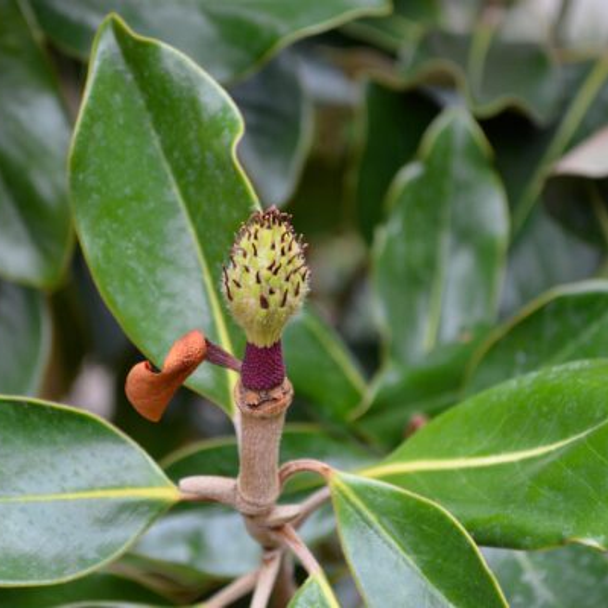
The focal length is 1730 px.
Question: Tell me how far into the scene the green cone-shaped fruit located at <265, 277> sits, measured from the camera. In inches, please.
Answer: 19.4 inches

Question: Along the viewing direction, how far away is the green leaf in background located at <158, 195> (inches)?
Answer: 23.5 inches

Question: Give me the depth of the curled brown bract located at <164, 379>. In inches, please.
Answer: 20.3 inches

